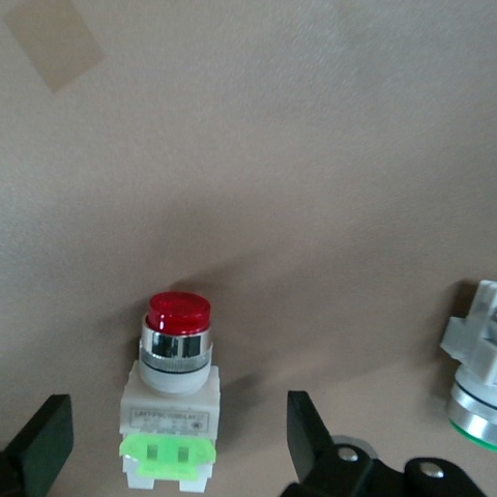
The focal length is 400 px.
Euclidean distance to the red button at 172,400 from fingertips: 0.6 inches
